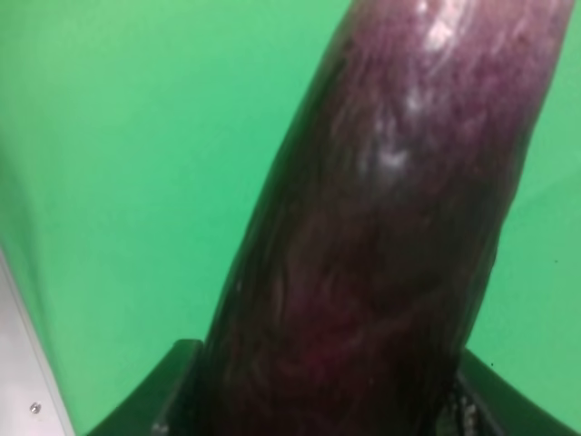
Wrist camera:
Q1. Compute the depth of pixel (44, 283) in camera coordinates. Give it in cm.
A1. 30.8 centimetres

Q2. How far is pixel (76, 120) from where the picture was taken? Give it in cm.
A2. 31.3 centimetres

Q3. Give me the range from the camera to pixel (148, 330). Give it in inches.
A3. 12.2 inches

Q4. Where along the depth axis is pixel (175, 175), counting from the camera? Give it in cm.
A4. 31.5 centimetres

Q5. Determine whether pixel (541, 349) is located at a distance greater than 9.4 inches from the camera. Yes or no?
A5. Yes

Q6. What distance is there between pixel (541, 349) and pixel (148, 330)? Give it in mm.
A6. 225 millimetres

